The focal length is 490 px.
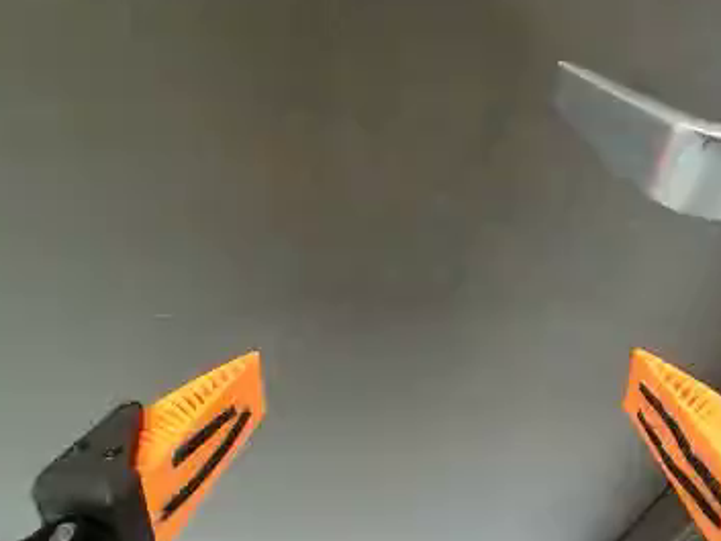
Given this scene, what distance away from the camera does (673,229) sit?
19.0cm

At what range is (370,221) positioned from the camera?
19.1cm

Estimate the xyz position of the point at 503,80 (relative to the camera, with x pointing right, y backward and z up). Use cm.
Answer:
(4.6, -14.9, 6.1)

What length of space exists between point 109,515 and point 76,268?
0.403ft

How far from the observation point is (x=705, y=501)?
0.12m

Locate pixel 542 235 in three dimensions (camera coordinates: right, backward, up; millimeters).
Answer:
(76, -194, 15)

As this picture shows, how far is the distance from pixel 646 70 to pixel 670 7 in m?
0.02

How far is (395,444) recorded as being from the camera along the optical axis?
0.32 metres

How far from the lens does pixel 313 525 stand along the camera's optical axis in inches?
16.65

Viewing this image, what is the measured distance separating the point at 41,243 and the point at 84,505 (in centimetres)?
12.3

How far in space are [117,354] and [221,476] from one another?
140 millimetres

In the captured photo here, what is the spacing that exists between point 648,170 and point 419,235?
9.9 centimetres

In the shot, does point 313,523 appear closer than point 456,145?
No

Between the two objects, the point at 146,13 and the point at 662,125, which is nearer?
the point at 662,125

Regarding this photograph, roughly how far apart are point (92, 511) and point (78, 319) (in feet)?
0.45

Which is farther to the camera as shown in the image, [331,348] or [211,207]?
[331,348]

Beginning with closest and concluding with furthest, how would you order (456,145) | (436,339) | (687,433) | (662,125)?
(662,125), (687,433), (456,145), (436,339)

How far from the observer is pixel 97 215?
0.19 metres

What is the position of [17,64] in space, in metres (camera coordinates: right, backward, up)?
(-0.099, -0.154, 0.060)

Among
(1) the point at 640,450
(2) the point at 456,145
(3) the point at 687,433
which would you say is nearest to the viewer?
(3) the point at 687,433

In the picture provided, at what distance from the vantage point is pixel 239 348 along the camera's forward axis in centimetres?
24.9

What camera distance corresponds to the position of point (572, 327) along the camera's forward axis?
23.8cm

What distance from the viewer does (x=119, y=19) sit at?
0.14 metres
